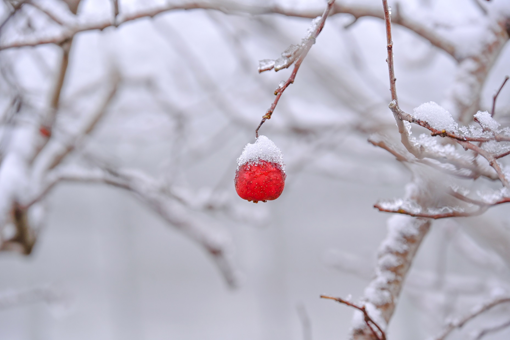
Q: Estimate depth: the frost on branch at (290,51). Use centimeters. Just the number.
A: 16.1
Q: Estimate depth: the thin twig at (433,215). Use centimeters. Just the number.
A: 17.1
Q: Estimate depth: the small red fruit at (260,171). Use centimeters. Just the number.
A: 19.6
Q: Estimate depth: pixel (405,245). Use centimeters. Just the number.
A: 23.4
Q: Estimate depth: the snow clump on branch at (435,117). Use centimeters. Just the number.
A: 16.8
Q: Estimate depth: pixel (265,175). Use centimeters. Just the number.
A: 19.5
